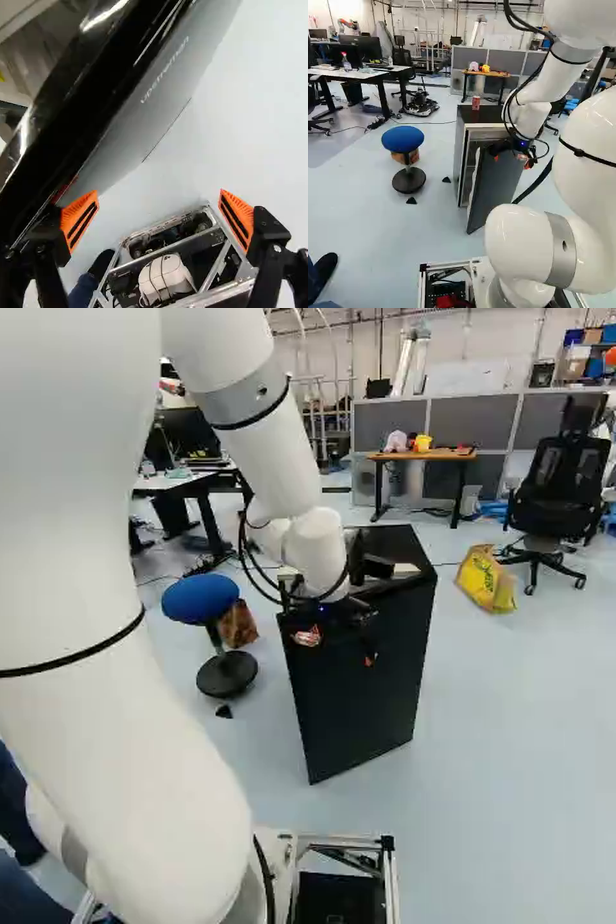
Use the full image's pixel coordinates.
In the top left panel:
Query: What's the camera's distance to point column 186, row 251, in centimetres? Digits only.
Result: 58.5
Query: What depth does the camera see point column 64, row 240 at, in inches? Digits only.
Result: 4.5
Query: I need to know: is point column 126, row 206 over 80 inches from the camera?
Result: no
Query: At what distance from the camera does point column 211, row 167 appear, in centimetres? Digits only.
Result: 86.3
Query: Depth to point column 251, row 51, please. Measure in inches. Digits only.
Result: 32.0
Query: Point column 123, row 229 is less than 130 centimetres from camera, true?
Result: yes
